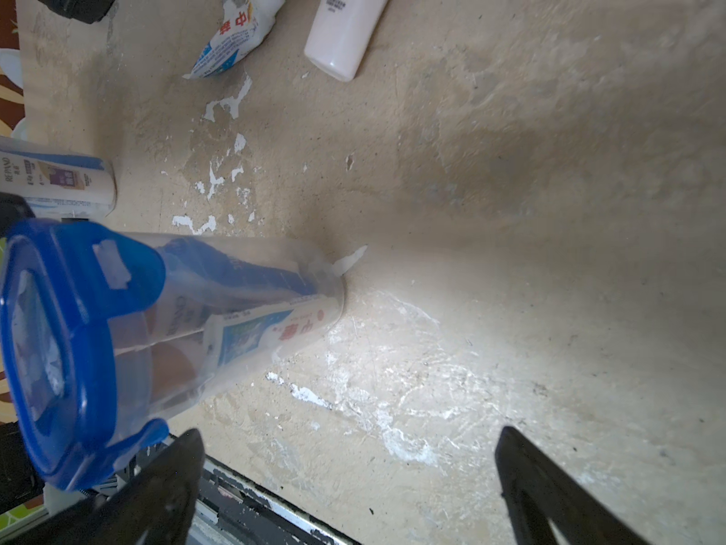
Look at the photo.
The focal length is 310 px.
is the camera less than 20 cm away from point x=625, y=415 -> yes
